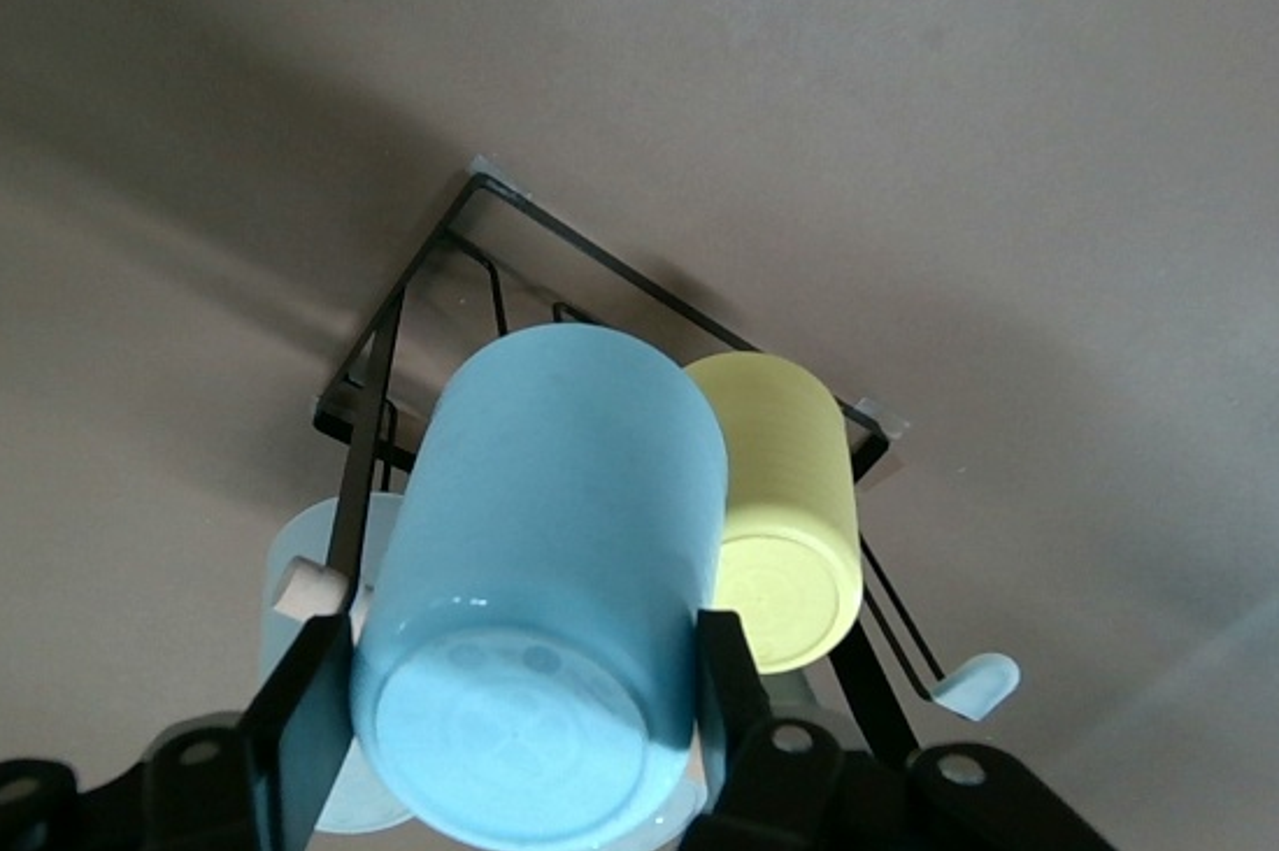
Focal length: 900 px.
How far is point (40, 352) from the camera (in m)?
0.362
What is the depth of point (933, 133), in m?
0.359
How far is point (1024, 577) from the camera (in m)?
0.480
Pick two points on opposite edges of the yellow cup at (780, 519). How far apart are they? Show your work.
Actual size ≈ 10.3 cm
Opposite edges: (761, 354), (798, 666)
Apparent size = √((798 − 761)² + (666 − 354)²) = 314 px
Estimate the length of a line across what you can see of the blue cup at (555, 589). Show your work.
Actual size ≈ 5.2 cm
Opposite edges: (382, 565), (695, 610)
Apparent size = √((695 − 382)² + (610 − 565)²) = 316 px
